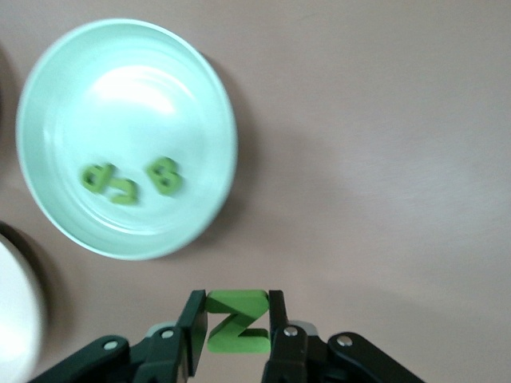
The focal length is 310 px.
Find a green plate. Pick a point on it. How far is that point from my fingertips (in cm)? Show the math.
Where the fingertips would meet: at (236, 305), depth ~ 16.4 cm
Green plate: at (121, 95), depth ~ 27.5 cm
Ahead = object depth - fingertip depth = 27.5 - 16.4 = 11.1 cm
Right of the fingertips ~ -11.1 cm
Down from the fingertips ~ -14.7 cm
Straight-line distance = sqrt(ahead**2 + right**2 + down**2) = sqrt(11.1**2 + (-11.1)**2 + (-14.7)**2) = 21.5 cm
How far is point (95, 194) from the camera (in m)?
0.286
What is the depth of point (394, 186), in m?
0.250
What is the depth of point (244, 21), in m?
0.255
